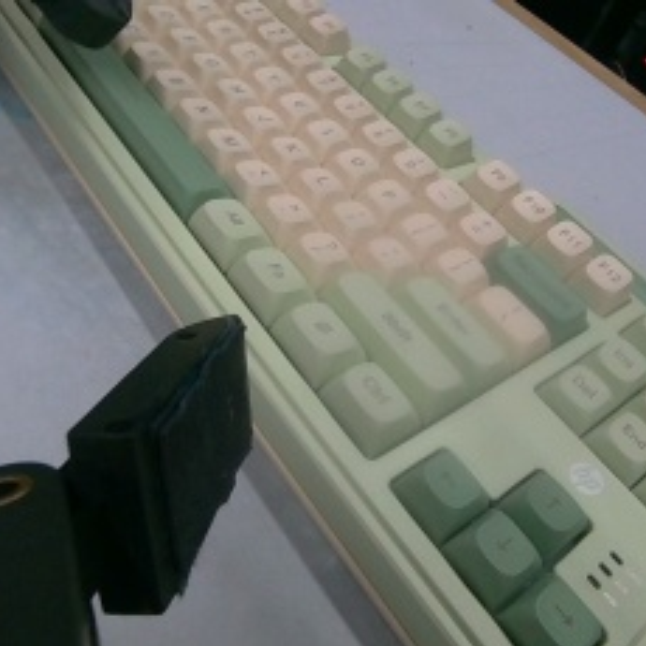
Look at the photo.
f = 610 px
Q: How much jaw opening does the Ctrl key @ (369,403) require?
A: 1.7 centimetres
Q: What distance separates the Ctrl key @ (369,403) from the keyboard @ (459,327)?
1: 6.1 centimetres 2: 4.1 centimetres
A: 2
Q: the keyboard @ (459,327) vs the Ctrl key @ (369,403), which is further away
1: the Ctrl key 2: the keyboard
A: 2
